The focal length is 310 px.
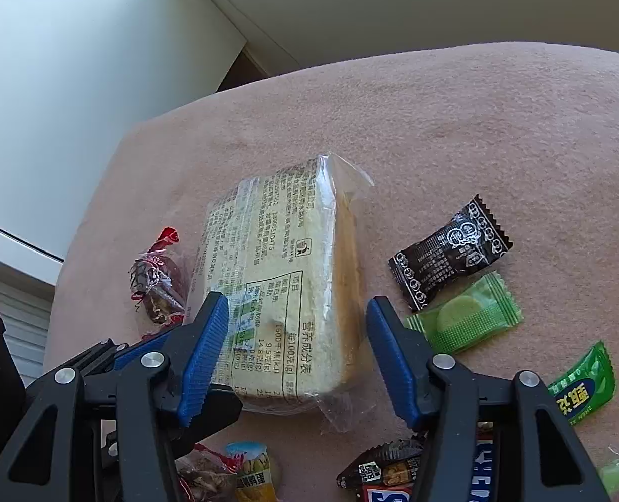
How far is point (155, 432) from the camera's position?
5.2 centimetres

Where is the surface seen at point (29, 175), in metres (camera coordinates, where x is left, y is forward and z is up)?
(0.405, 0.301, 0.099)

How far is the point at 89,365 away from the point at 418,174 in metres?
0.204

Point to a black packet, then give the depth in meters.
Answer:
(450,252), 0.116 meters

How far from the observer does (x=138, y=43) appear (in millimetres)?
398

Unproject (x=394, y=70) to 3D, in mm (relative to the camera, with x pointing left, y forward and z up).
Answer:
(-58, 175, 118)

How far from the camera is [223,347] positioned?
0.118 metres

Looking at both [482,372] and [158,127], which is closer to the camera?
[482,372]

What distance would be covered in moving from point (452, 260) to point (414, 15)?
56.2cm

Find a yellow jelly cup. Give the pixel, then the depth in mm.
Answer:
(253, 477), 107 mm

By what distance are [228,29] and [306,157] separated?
61.2 centimetres

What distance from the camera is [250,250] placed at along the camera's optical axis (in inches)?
5.07

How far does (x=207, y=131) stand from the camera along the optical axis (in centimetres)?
26.0

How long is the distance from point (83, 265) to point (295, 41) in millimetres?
618

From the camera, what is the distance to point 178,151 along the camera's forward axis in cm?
27.6

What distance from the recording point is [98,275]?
279 mm

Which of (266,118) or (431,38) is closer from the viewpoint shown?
(266,118)

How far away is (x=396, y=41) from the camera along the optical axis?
50.7 centimetres

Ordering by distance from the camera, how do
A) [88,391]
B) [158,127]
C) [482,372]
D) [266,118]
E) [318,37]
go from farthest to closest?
[318,37]
[158,127]
[266,118]
[482,372]
[88,391]
